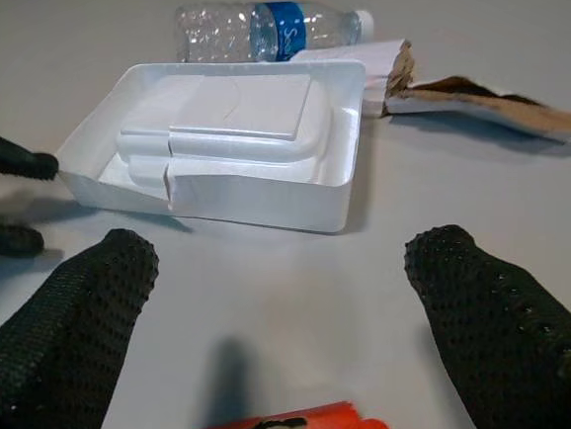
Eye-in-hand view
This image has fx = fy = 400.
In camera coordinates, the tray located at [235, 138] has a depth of 19 cm.
